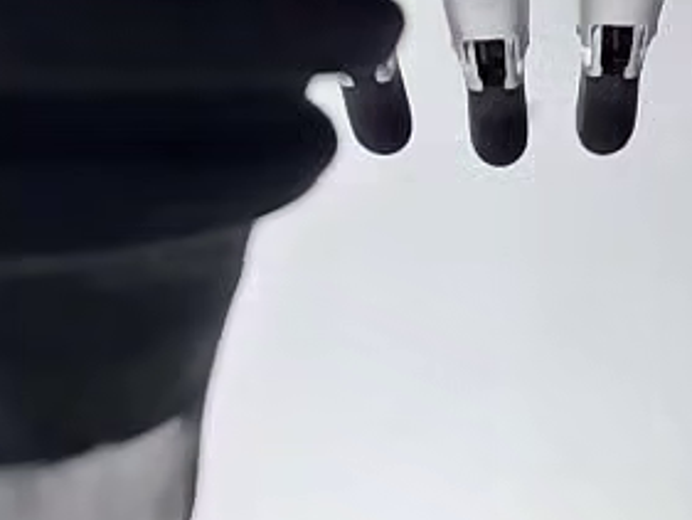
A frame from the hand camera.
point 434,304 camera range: 77.7 cm
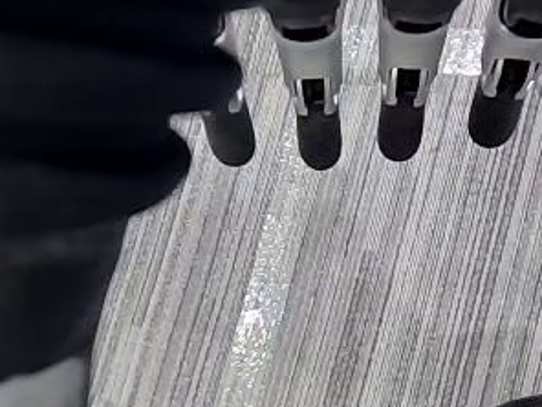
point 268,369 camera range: 59.6 cm
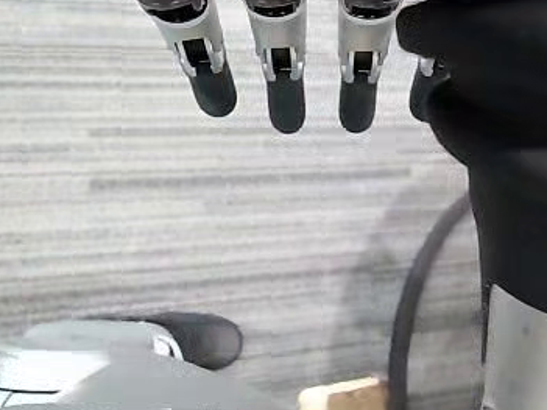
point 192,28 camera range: 15.1 cm
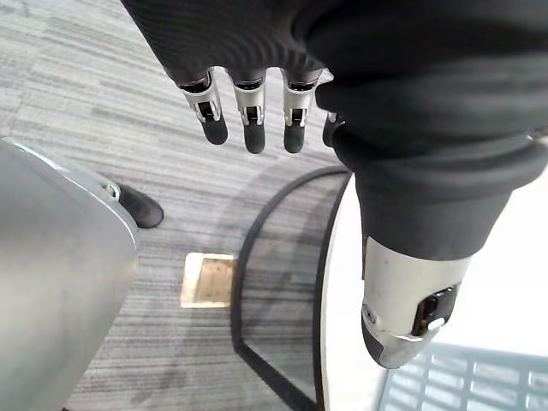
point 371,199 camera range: 7.0 cm
